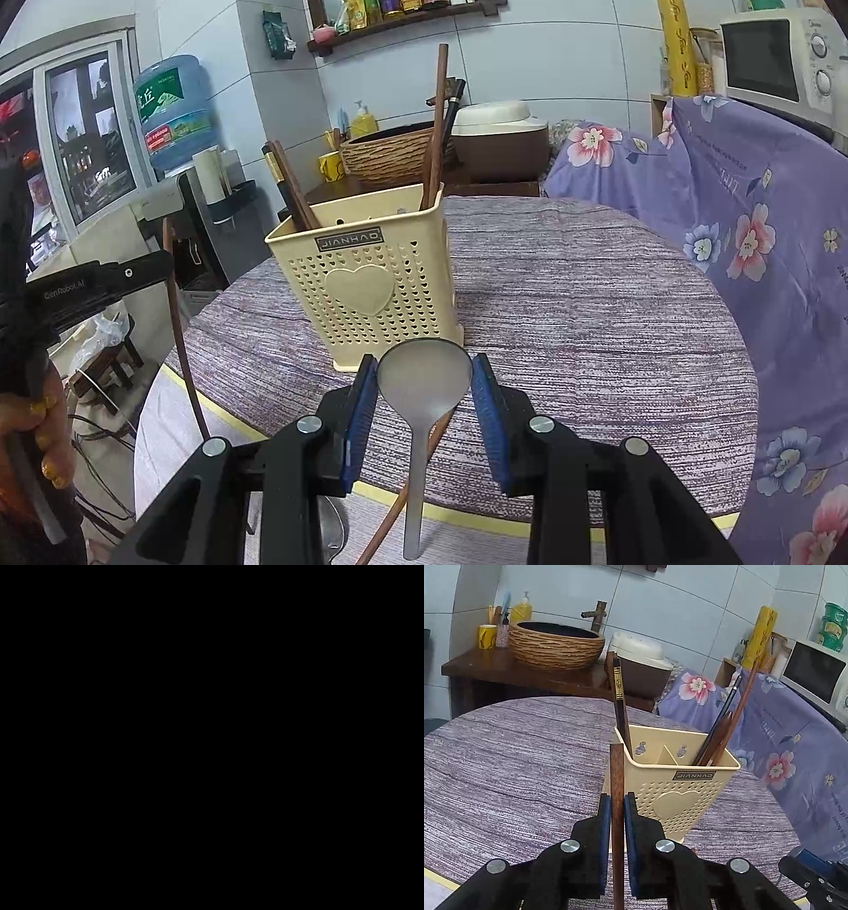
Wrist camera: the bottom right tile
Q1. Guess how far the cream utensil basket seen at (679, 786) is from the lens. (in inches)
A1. Roughly 9.5 in from the viewpoint.

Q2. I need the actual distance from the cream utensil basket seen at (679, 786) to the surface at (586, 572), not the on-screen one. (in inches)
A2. Estimated: 43.7 in.

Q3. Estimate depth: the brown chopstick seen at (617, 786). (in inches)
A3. Its depth is about 4.5 in.

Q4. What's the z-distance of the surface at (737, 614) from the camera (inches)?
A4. About 45.2 in.

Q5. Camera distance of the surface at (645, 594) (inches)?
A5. 40.7 in or so.

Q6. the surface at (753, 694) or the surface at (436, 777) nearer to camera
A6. The surface at (436, 777), by the look of it.

